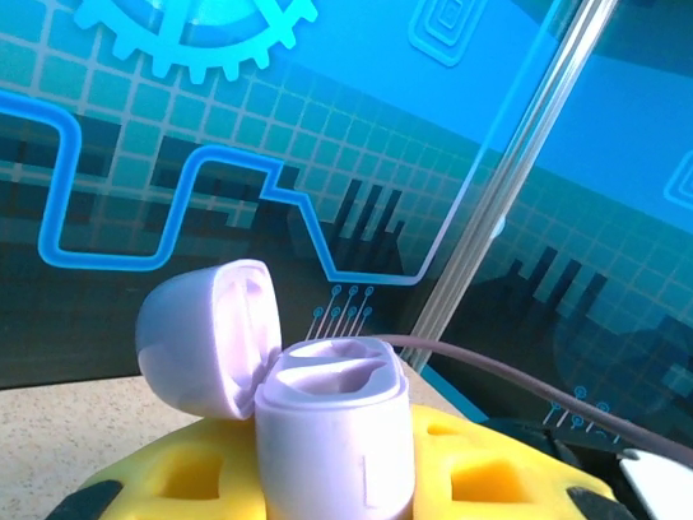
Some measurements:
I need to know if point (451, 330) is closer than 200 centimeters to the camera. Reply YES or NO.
YES.

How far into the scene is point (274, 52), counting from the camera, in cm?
50.2

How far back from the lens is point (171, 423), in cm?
54.5

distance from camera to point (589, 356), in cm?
76.1

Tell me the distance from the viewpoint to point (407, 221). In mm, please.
778

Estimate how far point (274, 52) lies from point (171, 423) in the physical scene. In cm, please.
41.3

